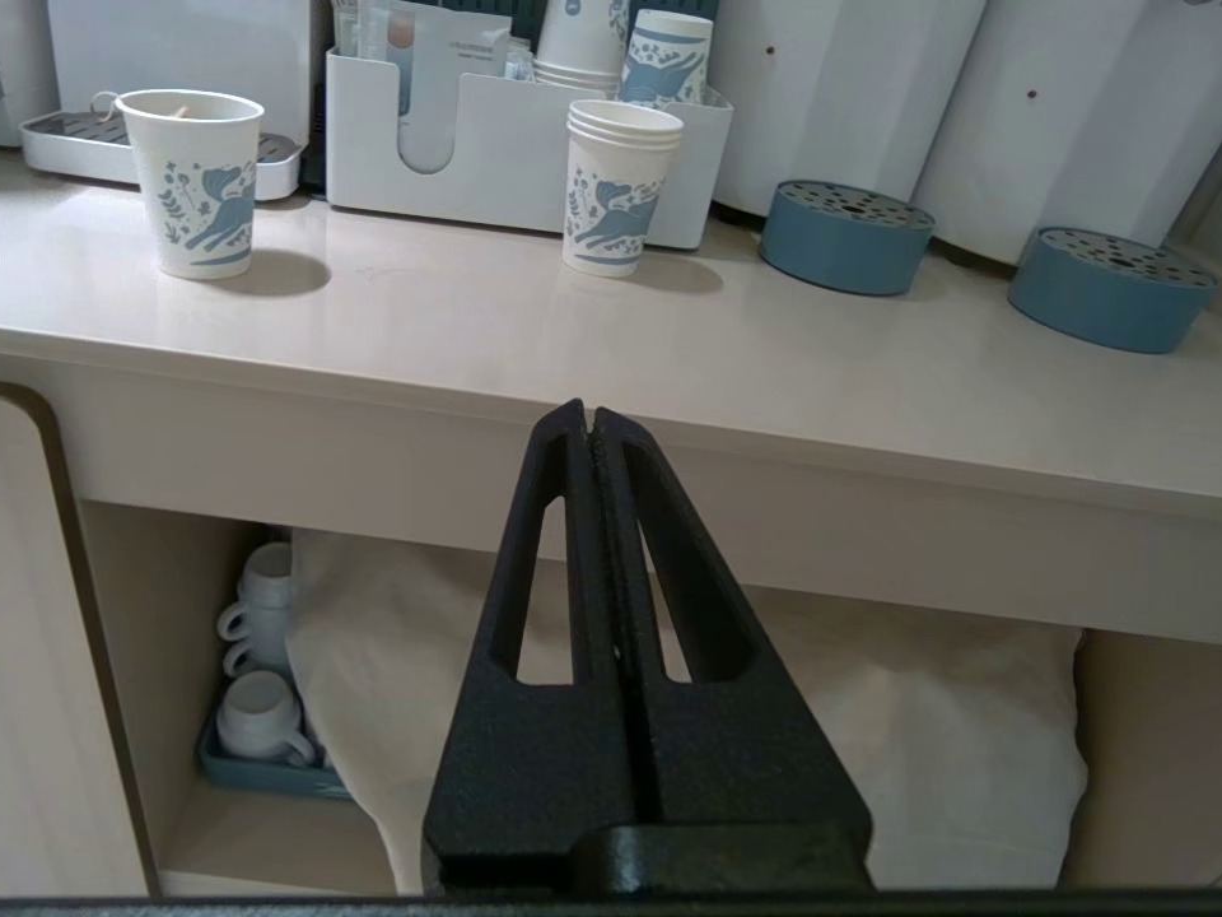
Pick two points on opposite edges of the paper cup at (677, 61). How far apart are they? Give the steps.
True size ≈ 5.6 cm
Endpoints: (626, 53), (706, 67)
Size in the image = sqrt((706 - 626)^2 + (67 - 53)^2) = 81 px
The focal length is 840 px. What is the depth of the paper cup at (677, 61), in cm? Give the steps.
Distance = focal length * true size / size in the image = 840 * 5.6 / 81 = 58.1 cm
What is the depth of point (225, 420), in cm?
42.8
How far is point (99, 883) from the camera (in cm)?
66.2
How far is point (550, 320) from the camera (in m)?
0.495
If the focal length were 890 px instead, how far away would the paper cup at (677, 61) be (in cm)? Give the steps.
Distance = focal length * true size / size in the image = 890 * 5.6 / 81 = 61.5 cm
